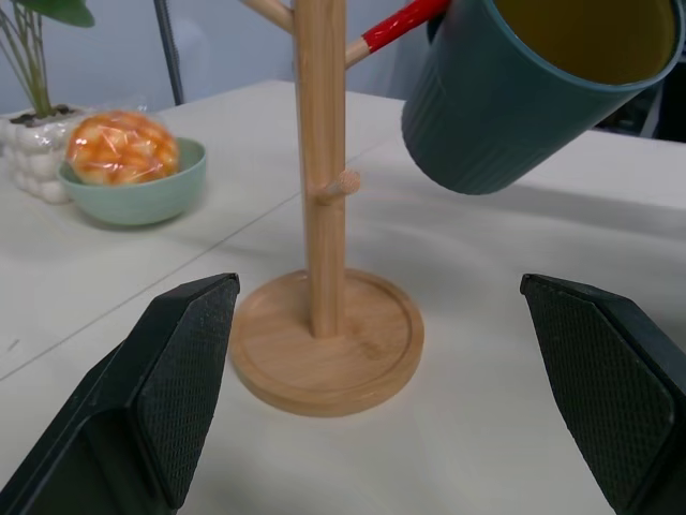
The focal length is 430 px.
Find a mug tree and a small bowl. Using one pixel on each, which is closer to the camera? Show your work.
Mug tree: at (323, 173), depth ≈ 21.2 cm
Small bowl: at (134, 193), depth ≈ 36.0 cm
Comparison: 21.2 < 36.0
Closer: mug tree
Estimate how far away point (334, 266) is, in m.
0.246
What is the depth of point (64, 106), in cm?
45.5
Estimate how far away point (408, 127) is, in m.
0.243
